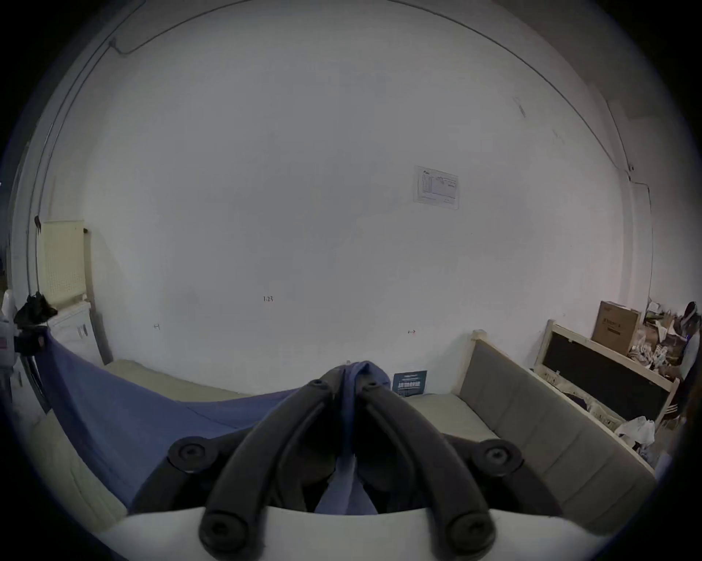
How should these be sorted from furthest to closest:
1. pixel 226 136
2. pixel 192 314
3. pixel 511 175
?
1. pixel 511 175
2. pixel 192 314
3. pixel 226 136

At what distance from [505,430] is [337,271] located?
910mm

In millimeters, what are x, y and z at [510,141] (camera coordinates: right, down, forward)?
(912, -799, 768)

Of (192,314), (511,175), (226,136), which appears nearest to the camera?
(226,136)

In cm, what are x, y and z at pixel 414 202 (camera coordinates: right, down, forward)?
(25.3, -31.5, 77.6)

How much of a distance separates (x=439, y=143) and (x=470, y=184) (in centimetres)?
23.7

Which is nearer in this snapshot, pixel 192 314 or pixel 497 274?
pixel 192 314

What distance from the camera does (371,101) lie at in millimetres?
672

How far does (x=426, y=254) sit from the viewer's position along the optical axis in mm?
819

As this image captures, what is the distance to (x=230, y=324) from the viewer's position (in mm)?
761

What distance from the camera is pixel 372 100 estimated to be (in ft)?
2.199

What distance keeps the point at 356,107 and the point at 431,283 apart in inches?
32.35

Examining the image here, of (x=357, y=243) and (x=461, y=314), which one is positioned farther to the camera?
(x=461, y=314)

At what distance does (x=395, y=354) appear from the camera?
0.878 meters

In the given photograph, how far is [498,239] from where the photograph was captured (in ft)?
2.809

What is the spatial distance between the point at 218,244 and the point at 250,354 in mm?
478

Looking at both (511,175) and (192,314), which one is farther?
(511,175)

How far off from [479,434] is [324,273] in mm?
898

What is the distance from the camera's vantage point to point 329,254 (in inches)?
30.33

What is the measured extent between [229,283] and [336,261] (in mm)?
438

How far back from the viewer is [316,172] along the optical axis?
71.0cm

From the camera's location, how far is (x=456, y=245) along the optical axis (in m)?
0.830

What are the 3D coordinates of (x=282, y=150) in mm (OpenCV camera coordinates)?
(-265, -507, 675)
